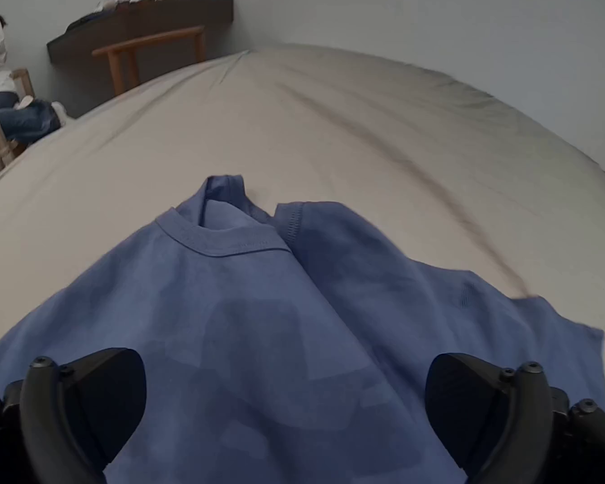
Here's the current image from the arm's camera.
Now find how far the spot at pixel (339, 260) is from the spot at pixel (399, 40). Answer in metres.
1.087m.

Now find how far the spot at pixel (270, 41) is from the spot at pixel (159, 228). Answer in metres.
1.223m.

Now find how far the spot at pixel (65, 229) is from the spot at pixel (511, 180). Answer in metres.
0.571m.

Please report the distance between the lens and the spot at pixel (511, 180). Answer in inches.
12.1in.

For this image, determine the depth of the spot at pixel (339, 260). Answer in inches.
6.3in.

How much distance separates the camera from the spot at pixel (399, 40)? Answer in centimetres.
77.5cm.

